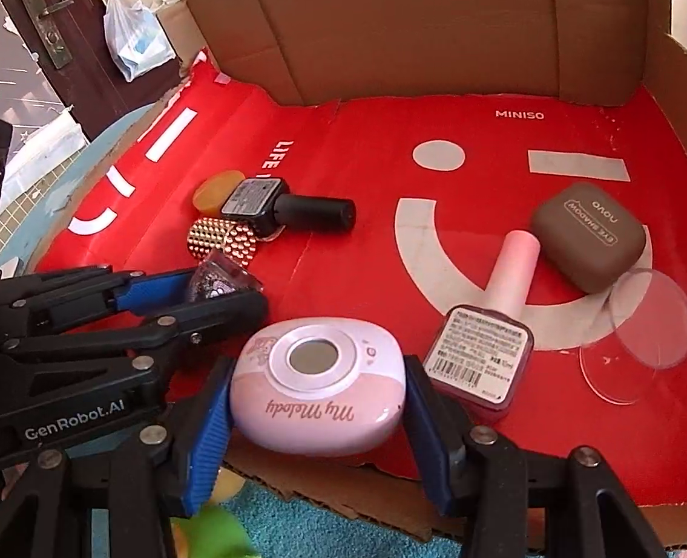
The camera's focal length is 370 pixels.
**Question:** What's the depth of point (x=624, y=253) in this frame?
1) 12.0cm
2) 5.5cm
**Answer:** 1

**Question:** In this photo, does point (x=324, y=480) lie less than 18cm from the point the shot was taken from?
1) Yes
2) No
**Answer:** 1

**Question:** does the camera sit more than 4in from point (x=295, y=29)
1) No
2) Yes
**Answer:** 2

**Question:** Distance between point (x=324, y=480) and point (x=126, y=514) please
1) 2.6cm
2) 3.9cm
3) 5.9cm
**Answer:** 3

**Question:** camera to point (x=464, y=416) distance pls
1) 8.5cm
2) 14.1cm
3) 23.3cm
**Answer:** 1

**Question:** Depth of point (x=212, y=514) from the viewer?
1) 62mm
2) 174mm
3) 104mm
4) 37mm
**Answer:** 3

